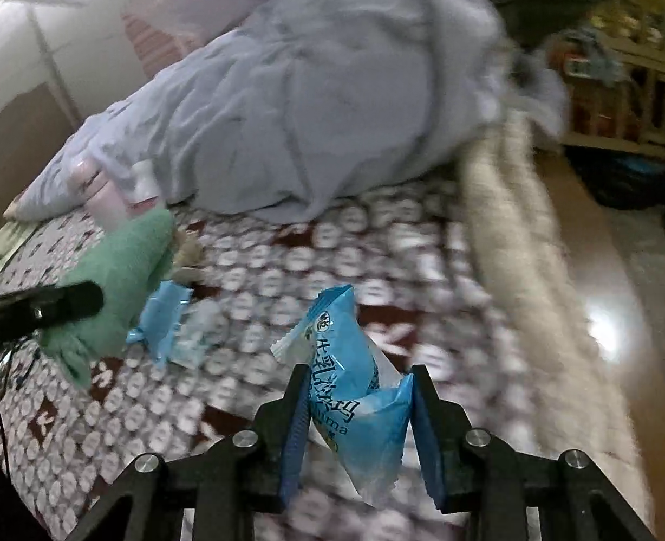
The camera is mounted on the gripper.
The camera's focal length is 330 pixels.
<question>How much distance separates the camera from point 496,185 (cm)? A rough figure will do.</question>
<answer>Somewhere near 21cm.</answer>
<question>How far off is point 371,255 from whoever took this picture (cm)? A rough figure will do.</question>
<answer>I'd estimate 28cm.</answer>
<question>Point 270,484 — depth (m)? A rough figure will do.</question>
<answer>It's roughly 0.06m from the lens.</answer>
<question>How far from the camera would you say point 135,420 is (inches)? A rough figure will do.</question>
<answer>Its depth is about 9in.</answer>
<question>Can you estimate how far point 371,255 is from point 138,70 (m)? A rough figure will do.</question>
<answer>Estimated: 1.84m.</answer>
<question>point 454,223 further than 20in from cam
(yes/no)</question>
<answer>no</answer>
